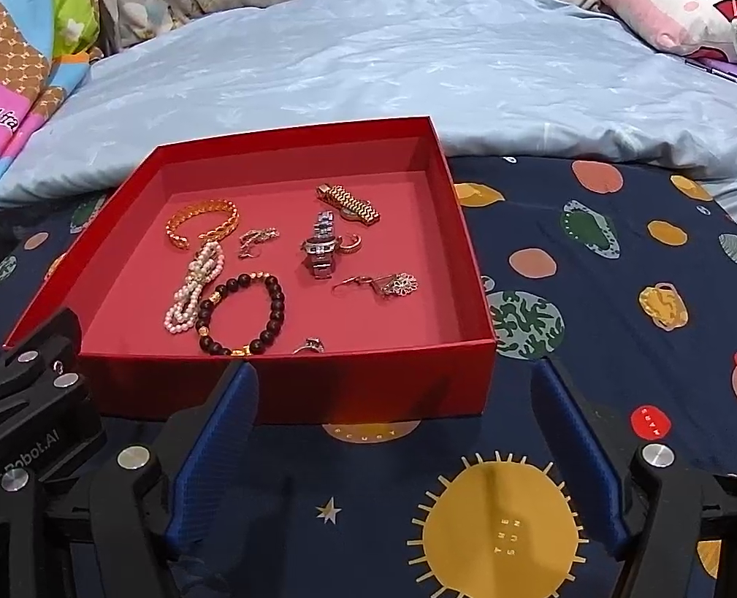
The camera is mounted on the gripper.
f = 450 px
| depth of the pink plush located at (684, 9) | 23 in |
| depth of the gold cuff located at (202, 224) | 13 in |
| depth of the earring located at (385, 284) | 11 in |
| depth of the red tray located at (363, 399) | 7 in |
| depth of pixel (192, 33) | 32 in |
| depth of the silver watch located at (321, 250) | 11 in |
